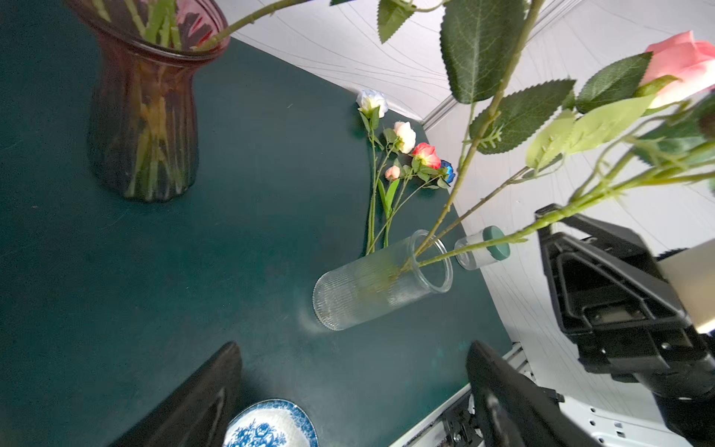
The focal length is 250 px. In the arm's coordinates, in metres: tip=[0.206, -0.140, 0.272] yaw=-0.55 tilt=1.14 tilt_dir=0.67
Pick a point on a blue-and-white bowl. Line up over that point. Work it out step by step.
Blue-and-white bowl: pixel (272, 424)
Going straight down, the gripper lands at: (212, 373)
Gap right in the picture ≈ 0.068 m
Gap up in the picture ≈ -0.045 m
Picture right, in the arm's axes = (cos(yaw), sin(yaw)) = (cos(-0.55), sin(-0.55)) = (0.853, -0.523)
Picture up, in the arm's axes = (-sin(yaw), cos(yaw)) = (0.523, 0.853)
Move = gap right × picture right + gap up × picture up = 0.068 × (0.853, -0.523) + (-0.045) × (0.523, 0.853) = (0.034, -0.074) m
Target = tip + move = (0.206, -0.140) + (0.034, -0.074) = (0.240, -0.214) m
Length of the move = √(0.034² + (-0.074)²) = 0.081 m
Lined up before moving (within 0.02 m)? 0.081 ≥ 0.02, so no
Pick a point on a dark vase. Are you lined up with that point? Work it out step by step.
Dark vase: pixel (142, 138)
Going straight down, the gripper lands at: (212, 373)
Gap right in the picture ≈ -0.130 m
Gap up in the picture ≈ 0.181 m
Picture right, in the arm's axes = (cos(yaw), sin(yaw)) = (cos(-0.55), sin(-0.55)) = (0.853, -0.523)
Picture up, in the arm's axes = (-sin(yaw), cos(yaw)) = (0.523, 0.853)
Move = gap right × picture right + gap up × picture up = -0.130 × (0.853, -0.523) + 0.181 × (0.523, 0.853) = (-0.016, 0.222) m
Target = tip + move = (0.206, -0.140) + (-0.016, 0.222) = (0.190, 0.082) m
Length of the move = √((-0.016)² + 0.222²) = 0.223 m
Lined up (within 0.02 m)? 0.223 ≥ 0.02, so no
